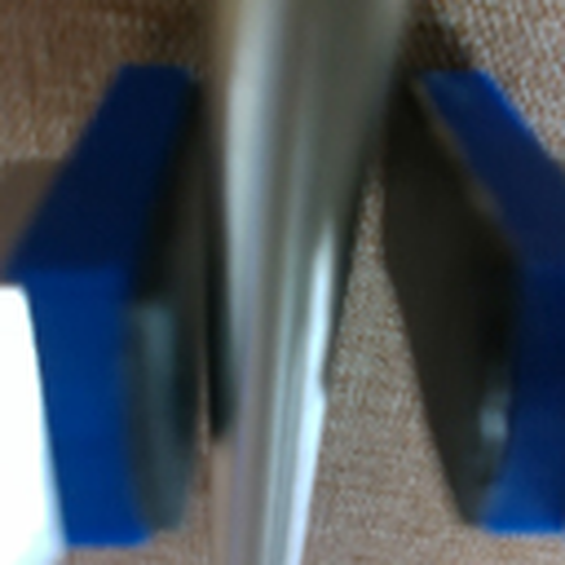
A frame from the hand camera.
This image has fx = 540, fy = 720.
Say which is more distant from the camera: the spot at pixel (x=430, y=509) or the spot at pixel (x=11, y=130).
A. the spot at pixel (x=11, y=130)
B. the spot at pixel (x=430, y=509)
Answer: B
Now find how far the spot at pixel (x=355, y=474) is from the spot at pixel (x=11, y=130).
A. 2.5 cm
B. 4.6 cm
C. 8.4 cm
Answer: C
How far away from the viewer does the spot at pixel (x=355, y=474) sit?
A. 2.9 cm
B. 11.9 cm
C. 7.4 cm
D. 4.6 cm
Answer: B
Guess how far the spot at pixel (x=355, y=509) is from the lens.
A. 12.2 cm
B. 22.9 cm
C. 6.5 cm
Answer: A
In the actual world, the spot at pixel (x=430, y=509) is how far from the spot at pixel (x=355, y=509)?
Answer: 1.6 cm
